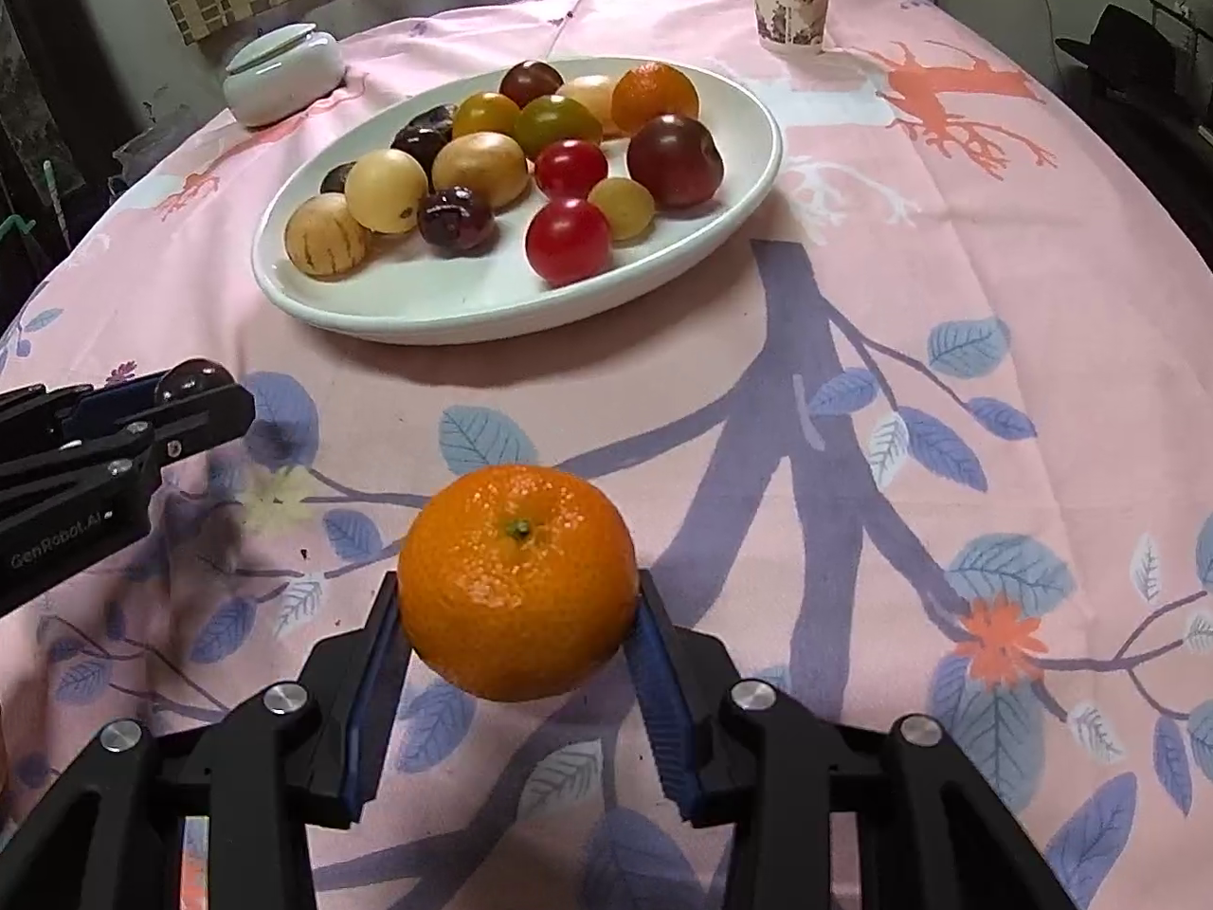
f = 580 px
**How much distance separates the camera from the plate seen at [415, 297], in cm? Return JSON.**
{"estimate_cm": 23.7}

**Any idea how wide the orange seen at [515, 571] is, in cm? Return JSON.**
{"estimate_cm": 4.3}

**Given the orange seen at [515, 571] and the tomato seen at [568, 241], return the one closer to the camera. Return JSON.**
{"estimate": "orange"}

